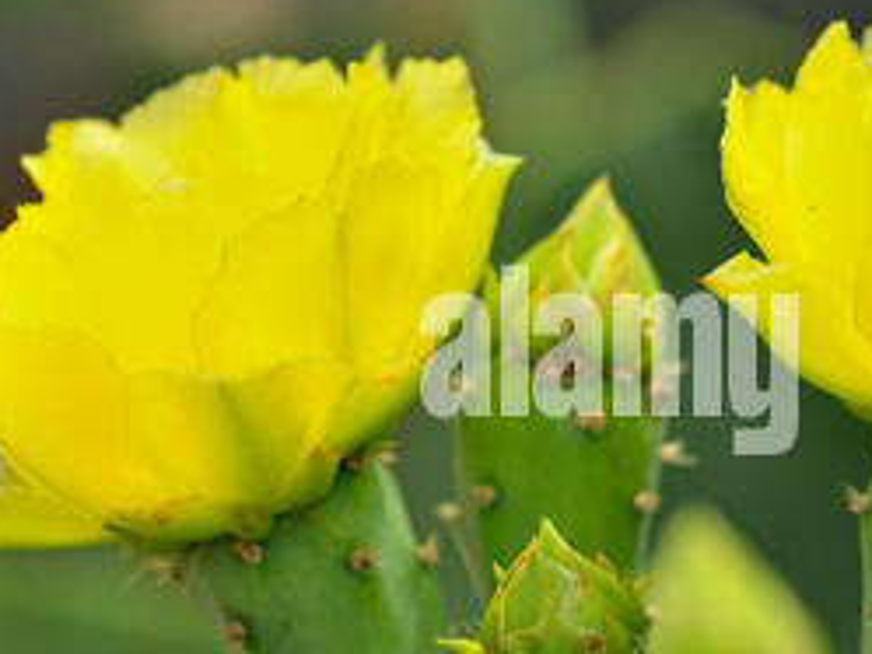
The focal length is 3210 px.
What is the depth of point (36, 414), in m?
0.361
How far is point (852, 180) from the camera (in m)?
0.360
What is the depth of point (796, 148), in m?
0.360
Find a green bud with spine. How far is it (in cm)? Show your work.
Pixel: (583, 414)
Opposite edges: (506, 564), (600, 180)
Span in pixels = sqrt((600 - 506)**2 + (564 - 180)**2) = 395 px
Physical span ~ 5.0 cm
Depth = focal length * physical span / span in pixels = 3210 * 5.0 / 395 = 40.6 cm
